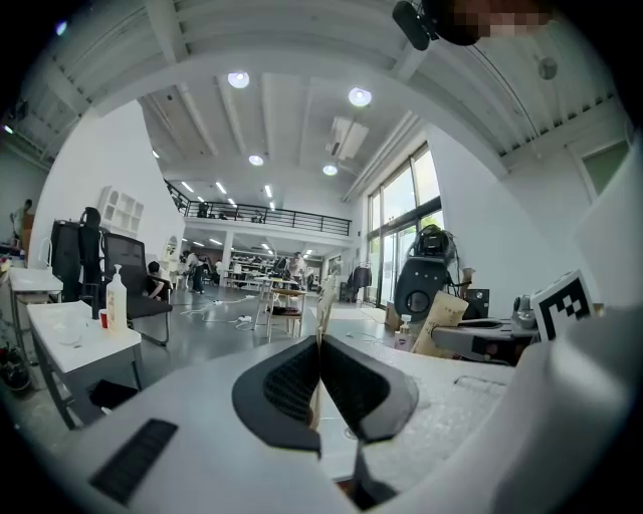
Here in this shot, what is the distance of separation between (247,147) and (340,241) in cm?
570.4

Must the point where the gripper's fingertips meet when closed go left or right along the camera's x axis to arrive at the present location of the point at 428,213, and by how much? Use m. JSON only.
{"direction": "right", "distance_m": 2.397}

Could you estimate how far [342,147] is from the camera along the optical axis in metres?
4.21

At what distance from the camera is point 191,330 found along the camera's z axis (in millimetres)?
1435

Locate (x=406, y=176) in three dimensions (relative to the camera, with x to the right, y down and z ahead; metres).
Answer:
(2.435, -2.341, 3.691)

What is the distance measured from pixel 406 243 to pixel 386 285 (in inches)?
54.13

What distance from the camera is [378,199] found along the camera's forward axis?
5.21 meters

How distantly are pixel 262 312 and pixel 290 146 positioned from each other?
6069 millimetres

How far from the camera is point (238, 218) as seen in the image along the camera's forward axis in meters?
6.00

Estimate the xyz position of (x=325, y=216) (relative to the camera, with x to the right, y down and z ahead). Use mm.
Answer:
(178, -1814, 6440)

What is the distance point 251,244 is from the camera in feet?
21.80

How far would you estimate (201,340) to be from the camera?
128.5 centimetres

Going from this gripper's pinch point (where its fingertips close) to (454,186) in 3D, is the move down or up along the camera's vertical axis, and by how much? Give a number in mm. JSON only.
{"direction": "up", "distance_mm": 1339}

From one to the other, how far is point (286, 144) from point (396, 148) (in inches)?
161.55

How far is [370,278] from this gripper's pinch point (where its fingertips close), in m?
5.07

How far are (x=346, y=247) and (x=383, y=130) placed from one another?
15.087 ft

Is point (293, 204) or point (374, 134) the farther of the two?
point (293, 204)

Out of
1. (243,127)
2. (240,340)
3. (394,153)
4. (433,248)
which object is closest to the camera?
(433,248)

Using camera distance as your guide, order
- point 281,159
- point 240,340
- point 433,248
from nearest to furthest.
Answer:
point 433,248 → point 240,340 → point 281,159

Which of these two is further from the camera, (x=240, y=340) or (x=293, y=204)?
(x=293, y=204)

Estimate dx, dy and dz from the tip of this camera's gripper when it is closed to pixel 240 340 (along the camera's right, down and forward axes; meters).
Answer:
(-0.943, 0.914, 1.413)

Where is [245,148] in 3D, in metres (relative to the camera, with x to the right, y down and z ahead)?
(-3.209, -4.709, 5.259)

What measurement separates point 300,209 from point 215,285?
471.8cm

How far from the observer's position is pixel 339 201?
21.765 ft

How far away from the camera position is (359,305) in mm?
4698

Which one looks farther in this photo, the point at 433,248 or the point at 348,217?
the point at 348,217

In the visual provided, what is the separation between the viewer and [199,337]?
1340 mm
